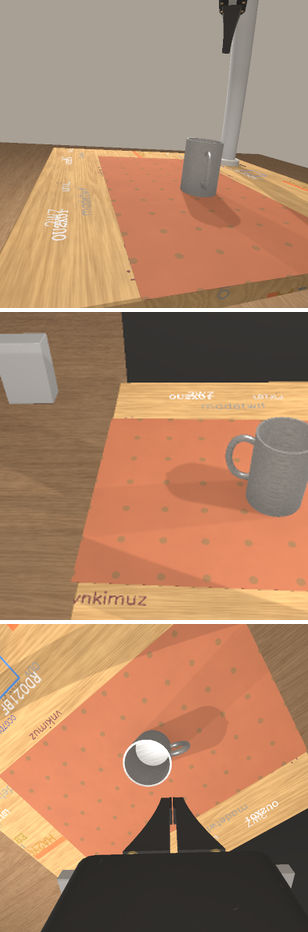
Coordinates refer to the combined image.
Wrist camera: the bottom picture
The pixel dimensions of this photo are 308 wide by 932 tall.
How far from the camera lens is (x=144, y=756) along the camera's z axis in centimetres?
43.1

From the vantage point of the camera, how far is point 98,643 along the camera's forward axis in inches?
14.49

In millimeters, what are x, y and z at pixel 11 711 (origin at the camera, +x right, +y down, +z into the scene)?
(-286, -133, 424)

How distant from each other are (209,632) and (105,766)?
325 millimetres

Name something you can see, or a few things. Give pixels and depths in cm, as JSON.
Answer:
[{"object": "mug", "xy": [151, 758], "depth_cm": 43.1}]

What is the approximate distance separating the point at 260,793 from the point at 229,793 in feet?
0.242

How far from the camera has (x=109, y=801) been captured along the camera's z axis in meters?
0.481

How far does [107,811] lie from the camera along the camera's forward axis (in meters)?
0.491

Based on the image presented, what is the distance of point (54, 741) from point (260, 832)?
1.715 feet

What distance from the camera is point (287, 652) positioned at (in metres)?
0.928

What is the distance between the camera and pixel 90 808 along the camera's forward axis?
49.1 cm

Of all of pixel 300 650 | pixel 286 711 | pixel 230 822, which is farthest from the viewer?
pixel 300 650

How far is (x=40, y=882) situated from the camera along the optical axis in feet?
5.198

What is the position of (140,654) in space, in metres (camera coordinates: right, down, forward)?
(-0.024, -0.225, 0.368)

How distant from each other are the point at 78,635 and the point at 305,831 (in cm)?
78.6

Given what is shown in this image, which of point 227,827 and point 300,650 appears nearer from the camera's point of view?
point 227,827

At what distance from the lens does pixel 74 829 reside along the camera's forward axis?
51.7 centimetres
